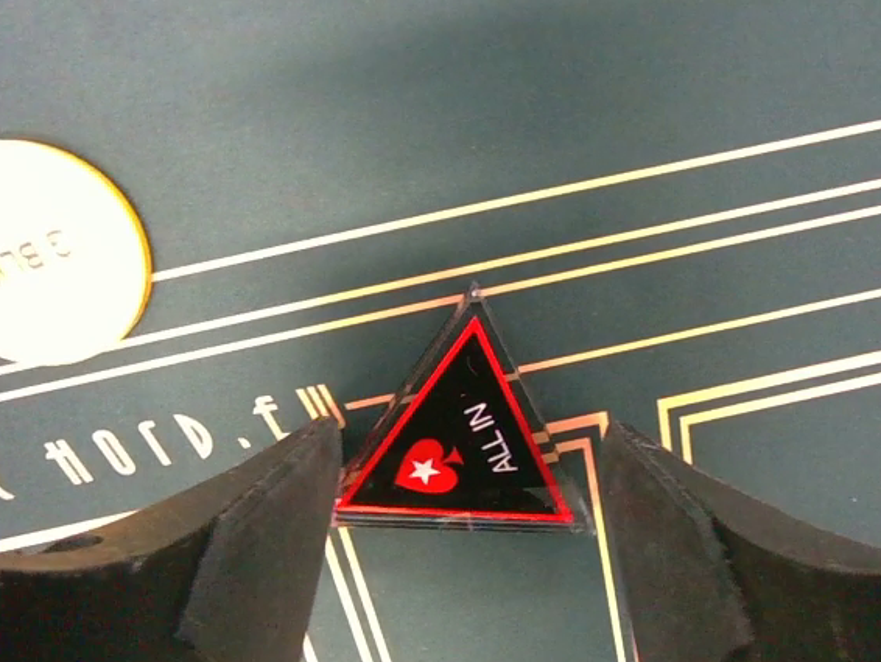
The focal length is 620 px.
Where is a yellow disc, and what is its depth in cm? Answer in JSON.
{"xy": [70, 257], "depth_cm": 13.1}
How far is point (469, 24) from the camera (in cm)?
12.5
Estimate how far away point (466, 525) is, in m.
0.16
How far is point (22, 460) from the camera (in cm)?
14.7
